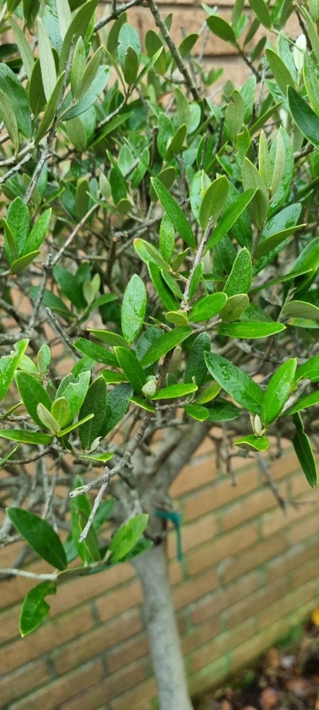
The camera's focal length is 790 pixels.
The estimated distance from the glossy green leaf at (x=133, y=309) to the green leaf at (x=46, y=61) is fifteen centimetres.
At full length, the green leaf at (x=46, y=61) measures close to five centimetres.
